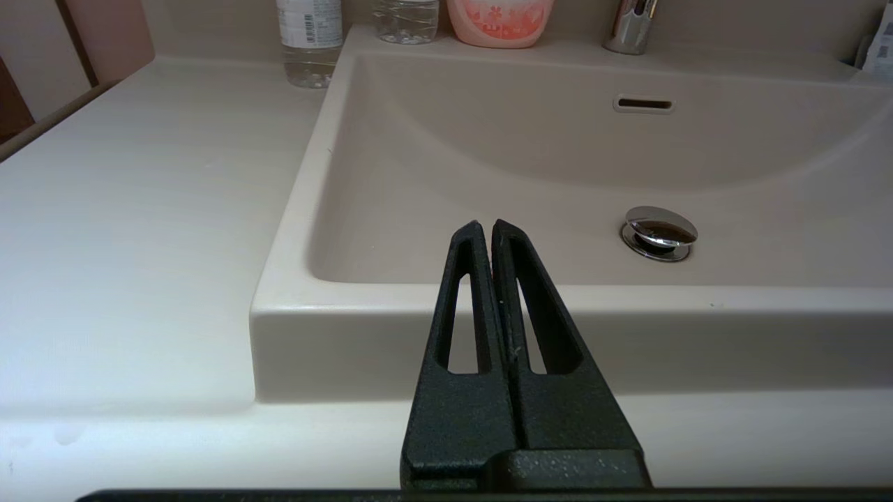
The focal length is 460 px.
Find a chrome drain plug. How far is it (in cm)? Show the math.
Pixel: (658, 234)
Edges: (626, 223), (691, 245)
Size in the image = √((691 − 626)² + (245 − 223)²) = 69 px
True size ≈ 5.8 cm
Distance = focal length × true size ÷ size in the image = 460 × 5.8 ÷ 69 = 38.7 cm
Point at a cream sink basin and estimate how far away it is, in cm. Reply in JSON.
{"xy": [469, 133], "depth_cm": 45.1}
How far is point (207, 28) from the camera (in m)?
0.485
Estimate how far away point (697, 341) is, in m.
0.190
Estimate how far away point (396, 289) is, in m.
0.176
